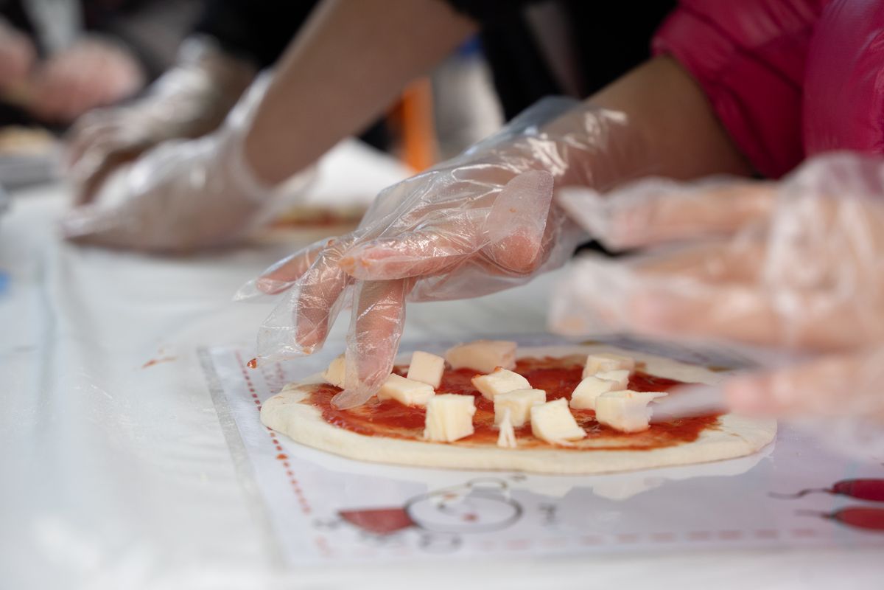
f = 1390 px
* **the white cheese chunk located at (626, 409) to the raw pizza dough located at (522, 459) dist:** 5.4 centimetres
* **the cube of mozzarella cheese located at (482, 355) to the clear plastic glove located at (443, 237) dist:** 6.7 centimetres
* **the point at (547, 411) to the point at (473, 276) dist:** 10.2 centimetres
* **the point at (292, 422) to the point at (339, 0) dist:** 36.8 centimetres
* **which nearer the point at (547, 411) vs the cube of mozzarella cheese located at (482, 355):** The point at (547, 411)
